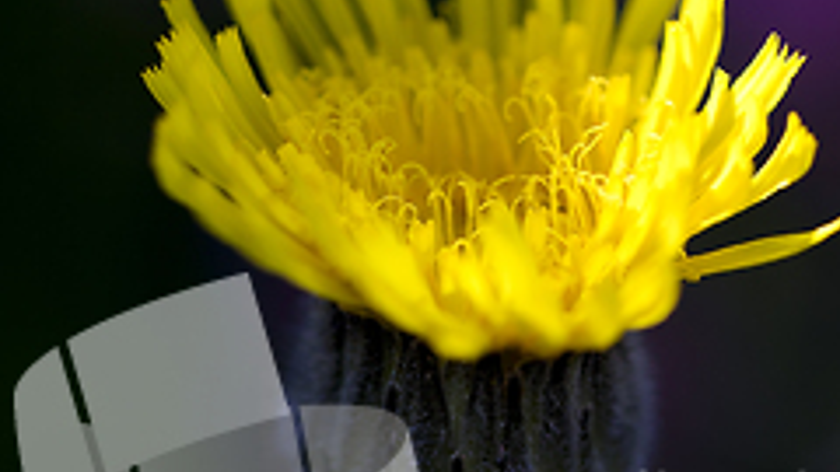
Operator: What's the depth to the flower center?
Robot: About 98 mm.
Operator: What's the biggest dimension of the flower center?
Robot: About 14 mm.
